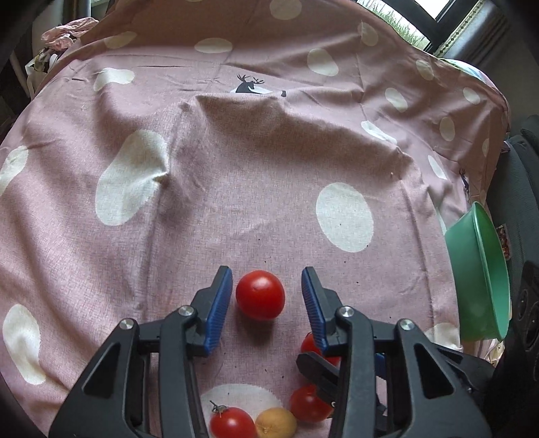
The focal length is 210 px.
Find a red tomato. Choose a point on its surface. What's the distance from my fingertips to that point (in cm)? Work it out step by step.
Where the fingertips would meet: at (270, 274), depth ≈ 13.1 cm
Red tomato: at (259, 291), depth ≈ 10.9 cm
Ahead = object depth − fingertip depth = 10.9 − 13.1 = -2.2 cm
Right of the fingertips ≈ -0.6 cm
Down from the fingertips ≈ 0.4 cm
Distance = √(ahead² + right² + down²) = √((-2.2)² + (-0.6)² + 0.4²) = 2.3 cm
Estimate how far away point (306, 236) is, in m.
0.161
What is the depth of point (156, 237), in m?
0.102
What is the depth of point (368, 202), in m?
0.201
